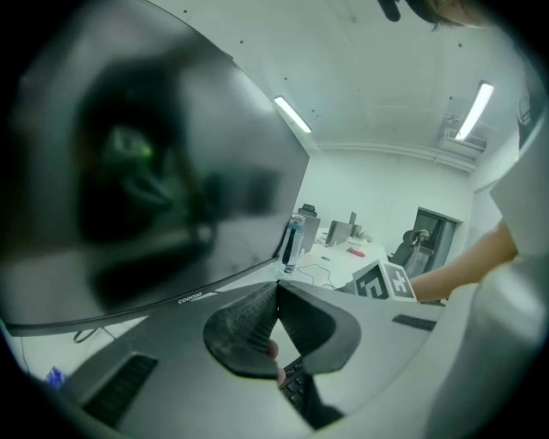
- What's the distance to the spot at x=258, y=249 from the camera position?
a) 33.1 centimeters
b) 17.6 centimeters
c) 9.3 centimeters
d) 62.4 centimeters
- a)
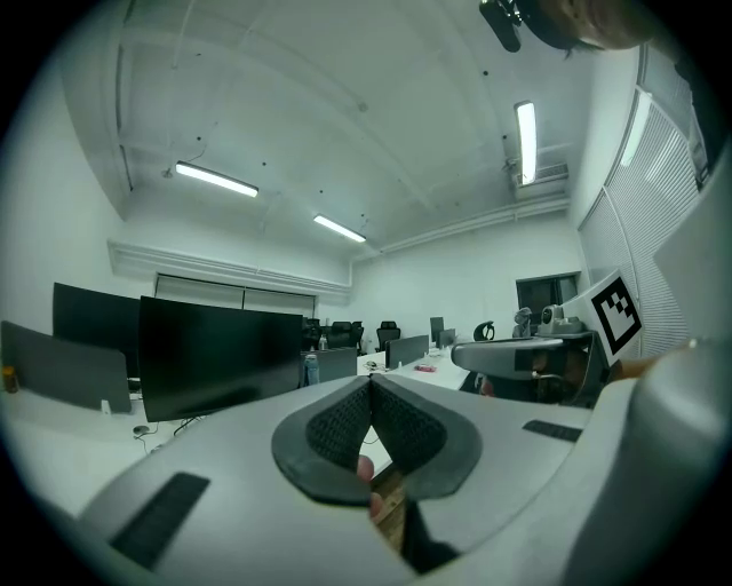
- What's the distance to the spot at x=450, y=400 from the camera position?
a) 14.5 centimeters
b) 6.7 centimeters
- b)
